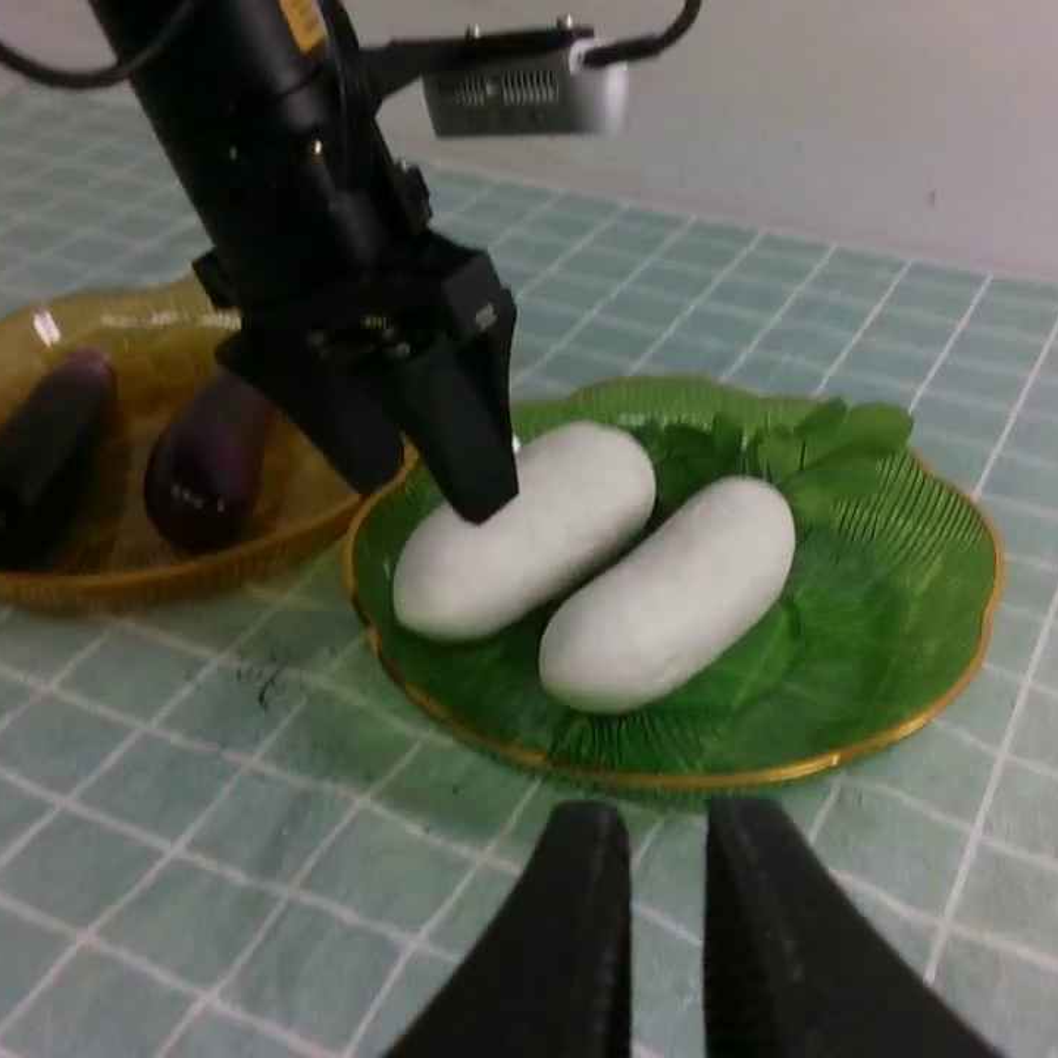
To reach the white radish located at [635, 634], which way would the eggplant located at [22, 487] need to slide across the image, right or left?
Right
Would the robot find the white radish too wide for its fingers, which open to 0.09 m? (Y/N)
N
